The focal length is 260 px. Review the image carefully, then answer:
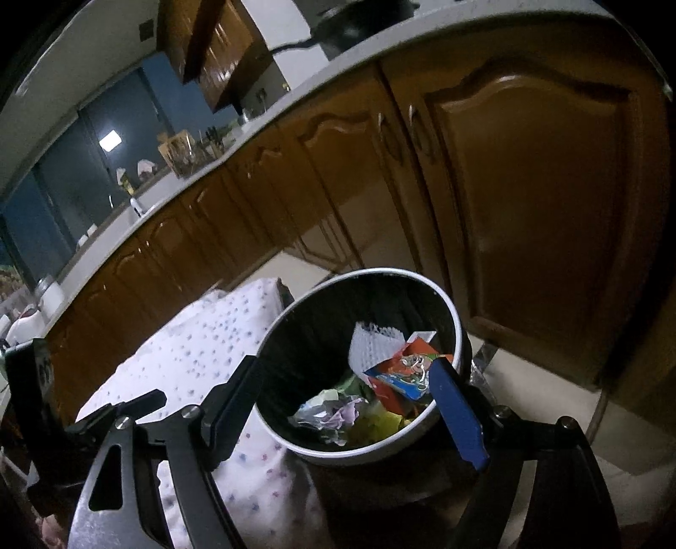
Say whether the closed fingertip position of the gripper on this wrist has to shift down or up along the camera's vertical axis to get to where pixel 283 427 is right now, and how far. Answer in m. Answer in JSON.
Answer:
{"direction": "down", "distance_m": 0.085}

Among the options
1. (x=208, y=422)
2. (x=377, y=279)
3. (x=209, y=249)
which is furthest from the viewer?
(x=209, y=249)

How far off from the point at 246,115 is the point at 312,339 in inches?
63.79

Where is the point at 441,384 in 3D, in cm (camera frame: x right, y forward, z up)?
(4.2, 10.0, -4.0)

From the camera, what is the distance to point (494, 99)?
23.8cm

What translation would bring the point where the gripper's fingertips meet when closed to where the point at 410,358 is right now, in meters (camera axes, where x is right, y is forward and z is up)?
(0.057, 0.082, -0.022)

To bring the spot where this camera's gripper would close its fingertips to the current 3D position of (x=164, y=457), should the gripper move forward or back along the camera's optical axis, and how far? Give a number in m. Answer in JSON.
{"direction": "back", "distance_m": 0.069}

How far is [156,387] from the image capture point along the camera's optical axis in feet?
1.134

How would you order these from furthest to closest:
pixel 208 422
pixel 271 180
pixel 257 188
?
pixel 257 188 → pixel 271 180 → pixel 208 422

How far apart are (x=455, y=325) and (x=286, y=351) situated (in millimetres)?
184

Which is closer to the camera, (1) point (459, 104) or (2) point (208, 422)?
(2) point (208, 422)

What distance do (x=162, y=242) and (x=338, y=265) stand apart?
110.9cm

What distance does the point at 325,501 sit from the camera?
16.8cm

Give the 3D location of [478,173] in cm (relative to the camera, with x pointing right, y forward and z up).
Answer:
(22.4, 35.5, 19.2)

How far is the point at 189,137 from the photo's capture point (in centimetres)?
143.4

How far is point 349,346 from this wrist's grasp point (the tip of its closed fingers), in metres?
0.209

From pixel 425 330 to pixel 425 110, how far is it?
1.142 ft

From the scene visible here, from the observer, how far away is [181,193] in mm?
1273

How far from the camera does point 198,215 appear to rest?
1376 mm

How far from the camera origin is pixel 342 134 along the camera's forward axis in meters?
0.516

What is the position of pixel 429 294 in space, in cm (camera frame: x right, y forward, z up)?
(8.3, 23.9, -0.4)

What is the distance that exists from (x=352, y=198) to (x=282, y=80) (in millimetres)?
1259

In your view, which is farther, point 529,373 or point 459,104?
point 529,373

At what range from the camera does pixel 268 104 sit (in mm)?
1507

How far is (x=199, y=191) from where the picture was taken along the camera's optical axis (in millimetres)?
1334

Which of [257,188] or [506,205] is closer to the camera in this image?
[506,205]

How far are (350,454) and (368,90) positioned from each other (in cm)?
52.5
